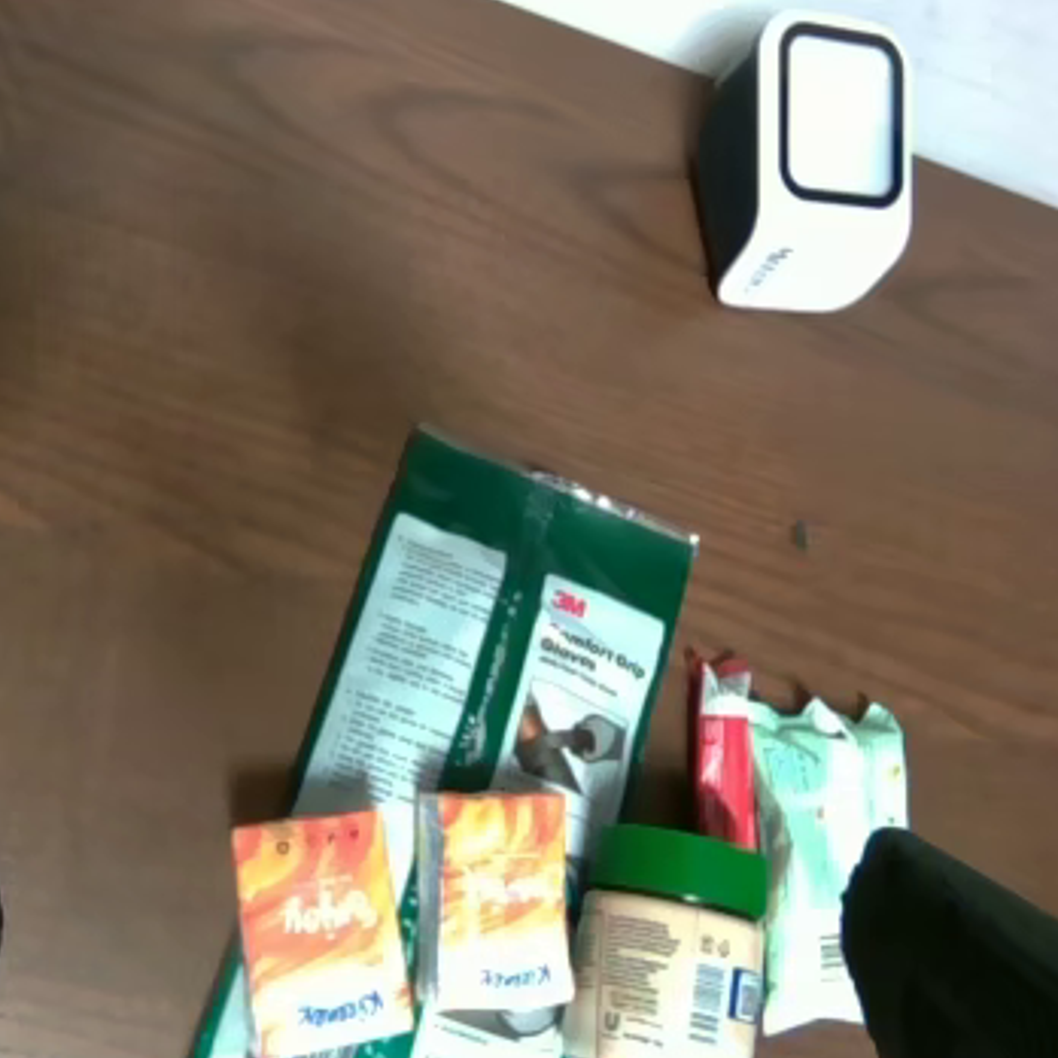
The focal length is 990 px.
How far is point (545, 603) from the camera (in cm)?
42.6
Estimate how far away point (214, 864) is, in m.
0.367
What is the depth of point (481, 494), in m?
0.439
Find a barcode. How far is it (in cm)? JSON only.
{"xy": [706, 989], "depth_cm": 33.4}
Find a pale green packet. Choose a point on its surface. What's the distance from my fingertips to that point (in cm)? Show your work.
Where the fingertips would meet: pixel (406, 883), depth ≈ 9.5 cm
Pale green packet: pixel (828, 761), depth ≈ 41.8 cm
Ahead = object depth - fingertip depth = 41.8 - 9.5 = 32.3 cm
Right of the fingertips ≈ 17.6 cm
Down from the fingertips ≈ 6.3 cm
Total distance = sqrt(ahead^2 + right^2 + down^2) = sqrt(32.3^2 + 17.6^2 + 6.3^2) = 37.3 cm
